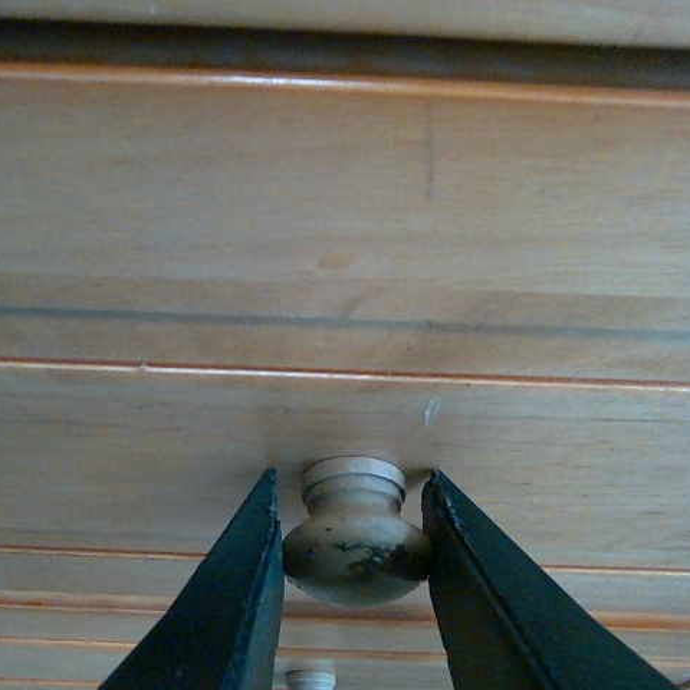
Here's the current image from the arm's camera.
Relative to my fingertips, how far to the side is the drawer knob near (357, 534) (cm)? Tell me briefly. My estimate is 0.2 cm right.
